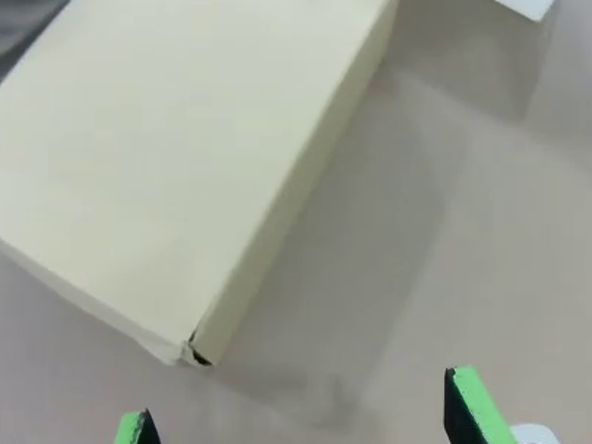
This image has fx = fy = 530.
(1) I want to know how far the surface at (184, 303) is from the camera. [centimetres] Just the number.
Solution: 28.4
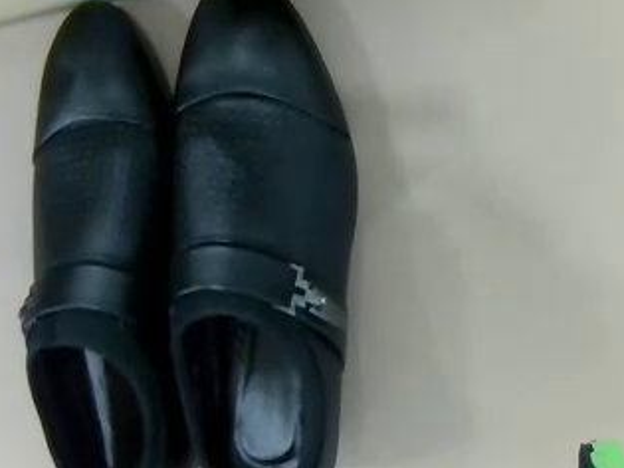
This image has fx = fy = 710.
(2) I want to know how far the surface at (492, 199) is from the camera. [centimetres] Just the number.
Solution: 37.3
